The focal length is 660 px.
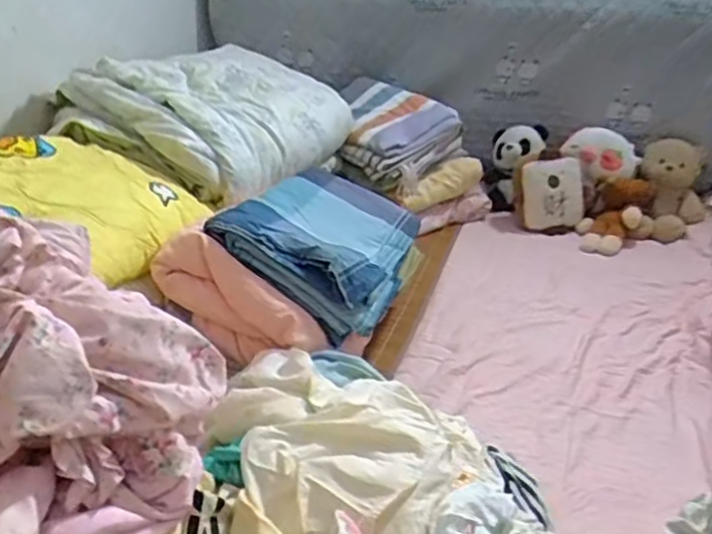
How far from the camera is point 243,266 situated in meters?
0.976

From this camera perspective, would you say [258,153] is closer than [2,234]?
No

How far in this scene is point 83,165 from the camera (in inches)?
41.16

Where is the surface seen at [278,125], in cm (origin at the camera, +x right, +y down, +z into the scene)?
(-15.5, -28.4, 132.5)

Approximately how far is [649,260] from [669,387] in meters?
0.517

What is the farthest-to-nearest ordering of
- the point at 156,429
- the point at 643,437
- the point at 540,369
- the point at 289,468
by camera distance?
1. the point at 540,369
2. the point at 643,437
3. the point at 289,468
4. the point at 156,429

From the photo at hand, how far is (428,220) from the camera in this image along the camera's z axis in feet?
5.313

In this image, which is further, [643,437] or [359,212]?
[359,212]

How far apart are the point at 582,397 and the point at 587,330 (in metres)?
0.215

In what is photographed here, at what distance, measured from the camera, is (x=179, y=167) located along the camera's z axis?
117.9 cm

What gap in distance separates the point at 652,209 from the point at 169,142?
3.986 ft

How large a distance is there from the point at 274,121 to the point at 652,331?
2.796 feet

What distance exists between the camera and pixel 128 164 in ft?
3.611

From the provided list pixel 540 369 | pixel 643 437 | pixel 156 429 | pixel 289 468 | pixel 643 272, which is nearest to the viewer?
pixel 156 429

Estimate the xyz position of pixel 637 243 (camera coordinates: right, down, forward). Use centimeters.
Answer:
(69.6, -5.8, 163.6)

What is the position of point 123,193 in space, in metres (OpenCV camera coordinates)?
(-0.361, -0.114, 1.030)

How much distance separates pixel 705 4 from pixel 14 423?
1.848 m

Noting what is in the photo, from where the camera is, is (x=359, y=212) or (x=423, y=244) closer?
(x=359, y=212)

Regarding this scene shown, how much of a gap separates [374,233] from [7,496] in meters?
0.781

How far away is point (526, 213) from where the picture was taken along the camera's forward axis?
171.1cm

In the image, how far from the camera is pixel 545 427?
1.019 metres

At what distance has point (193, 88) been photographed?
1.394 metres

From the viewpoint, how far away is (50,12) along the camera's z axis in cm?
182.8
